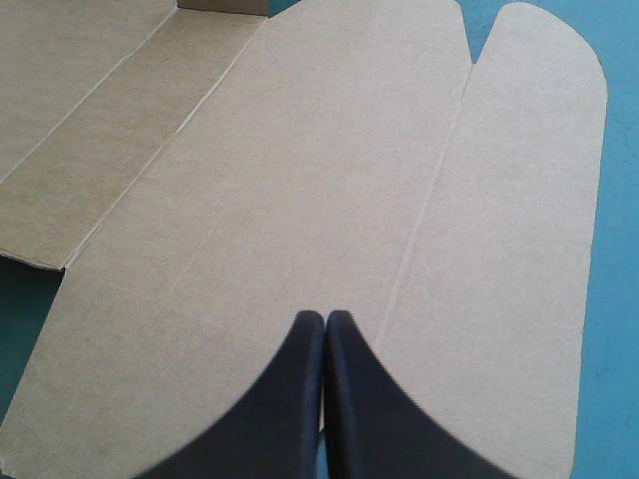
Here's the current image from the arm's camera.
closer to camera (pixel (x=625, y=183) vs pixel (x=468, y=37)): pixel (x=625, y=183)
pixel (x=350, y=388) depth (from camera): 8.4cm
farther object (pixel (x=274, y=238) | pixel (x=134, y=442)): pixel (x=274, y=238)
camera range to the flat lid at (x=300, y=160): 34.4cm
